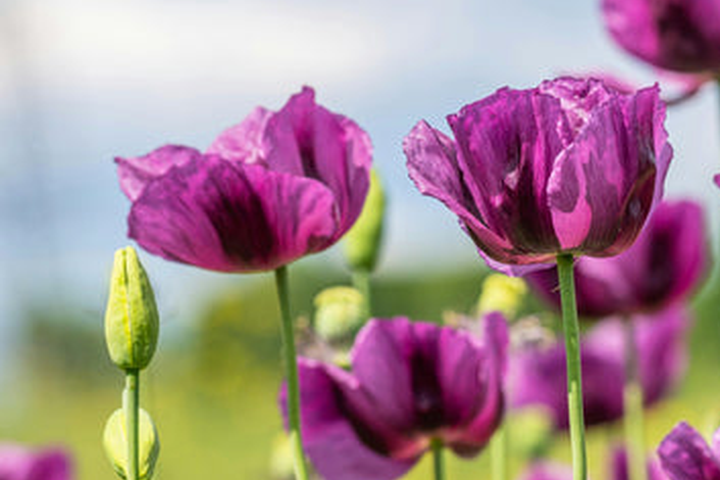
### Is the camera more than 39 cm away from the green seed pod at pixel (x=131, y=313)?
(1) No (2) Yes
2

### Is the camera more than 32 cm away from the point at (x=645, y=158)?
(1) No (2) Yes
2

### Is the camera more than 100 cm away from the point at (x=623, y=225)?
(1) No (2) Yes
1

